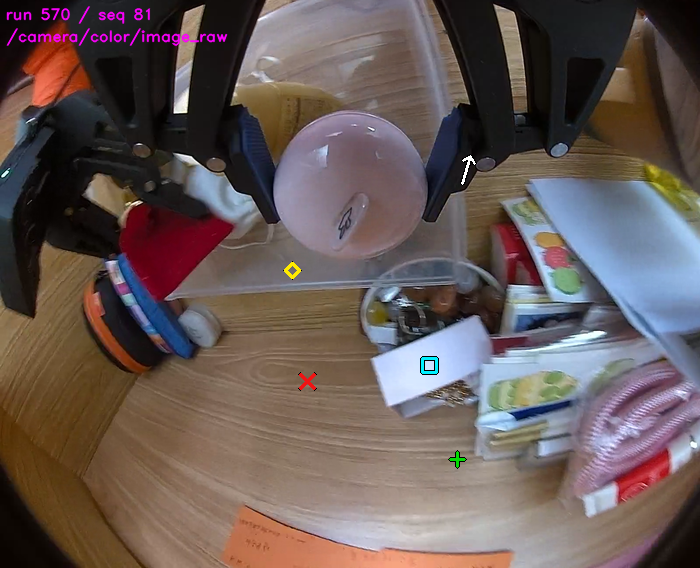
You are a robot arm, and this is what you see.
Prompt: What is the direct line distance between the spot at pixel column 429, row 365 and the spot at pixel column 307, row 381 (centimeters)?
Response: 14.8

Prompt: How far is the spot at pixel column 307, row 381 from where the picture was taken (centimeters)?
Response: 25.4

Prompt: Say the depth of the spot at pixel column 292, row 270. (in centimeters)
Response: 18.7

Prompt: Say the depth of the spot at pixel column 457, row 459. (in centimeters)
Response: 15.0

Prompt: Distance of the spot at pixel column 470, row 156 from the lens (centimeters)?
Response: 7.2

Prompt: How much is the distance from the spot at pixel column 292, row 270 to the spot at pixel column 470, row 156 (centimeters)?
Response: 14.3

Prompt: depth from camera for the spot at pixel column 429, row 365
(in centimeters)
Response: 14.5

